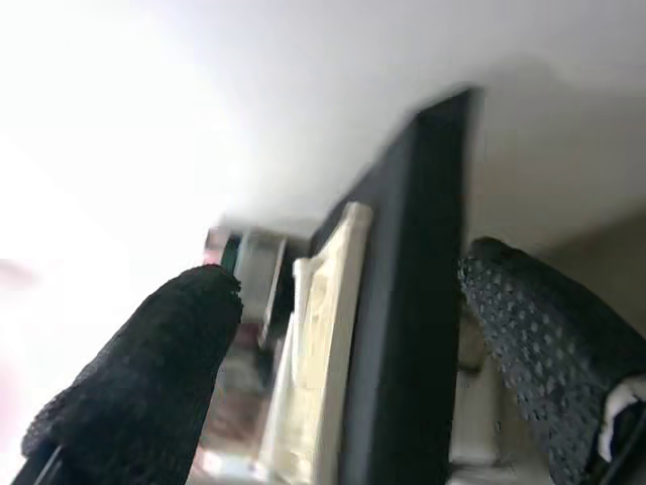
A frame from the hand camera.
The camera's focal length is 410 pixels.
- The spot at (x=89, y=126) — depth, in cm? Round it. Just the number.
= 88
- Judging from the image, how far is the spot at (x=144, y=123) from the spot at (x=89, y=126), in cm? Round it. Just the number.
= 13
- please estimate depth for the spot at (x=551, y=359)
(in cm) Round it. Just the number.
= 7
- Work out how far the spot at (x=341, y=370) is from the camera's viewpoint. (in cm) Round it. Just the number.
= 62
- Please tell me the depth of the spot at (x=577, y=468) as seen from the camera. (in cm) Round it. Just the number.
= 6
